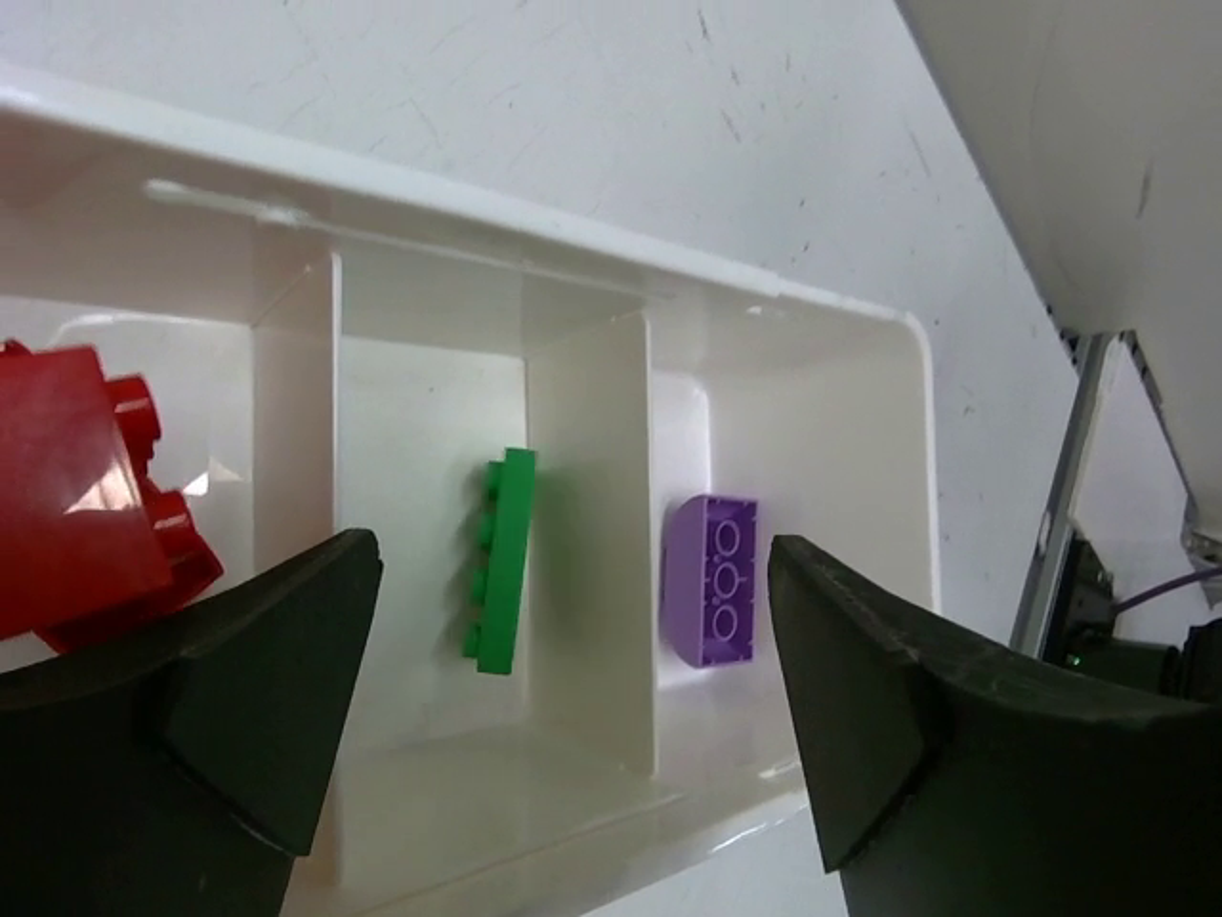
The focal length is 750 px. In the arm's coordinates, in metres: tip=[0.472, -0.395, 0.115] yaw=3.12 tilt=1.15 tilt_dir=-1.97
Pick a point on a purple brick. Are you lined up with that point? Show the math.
Purple brick: at (711, 530)
Spot straight below the gripper: (380, 552)
Error right in the picture ≈ 0.123 m
Error up in the picture ≈ 0.010 m
Picture right, in the arm's axes = (cos(yaw), sin(yaw)) = (cos(3.12), sin(3.12)) = (-1.000, 0.022)
Picture up, in the arm's axes = (-sin(yaw), cos(yaw)) = (-0.022, -1.000)
Move = error right × picture right + error up × picture up = 0.123 × (-1.000, 0.022) + 0.010 × (-0.022, -1.000) = (-0.123, -0.007) m
Target = tip + move = (0.472, -0.395) + (-0.123, -0.007) = (0.349, -0.402) m
Distance to move = √((-0.123)² + (-0.007)²) = 0.123 m
Lined up (within 0.02 m)? 0.123 ≥ 0.02, so no
